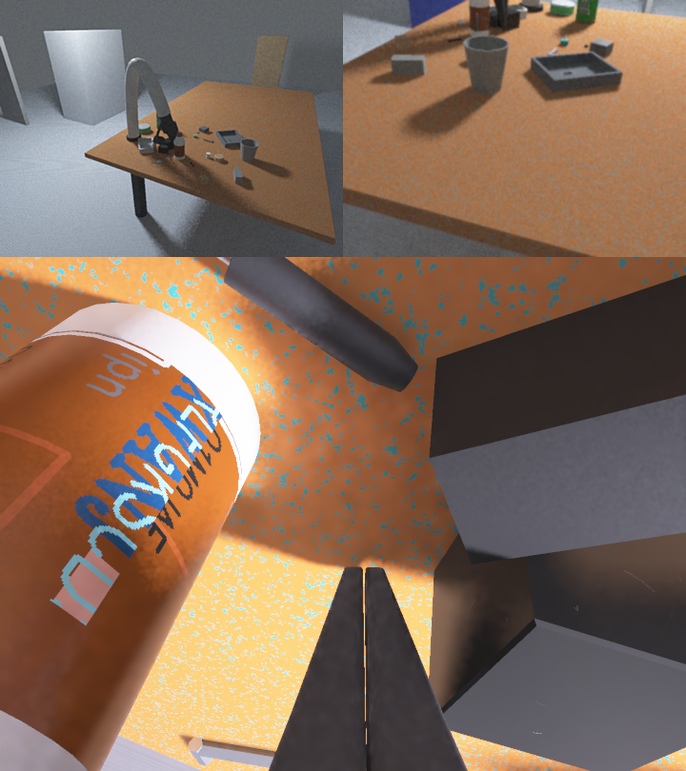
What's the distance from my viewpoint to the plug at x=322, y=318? 3.5 in
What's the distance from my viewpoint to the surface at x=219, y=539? 6.1 in
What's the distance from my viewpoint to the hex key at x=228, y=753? 11.2 in
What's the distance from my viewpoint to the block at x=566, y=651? 3.3 in
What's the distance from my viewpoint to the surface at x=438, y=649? 4.8 in
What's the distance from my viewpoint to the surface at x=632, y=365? 2.8 in
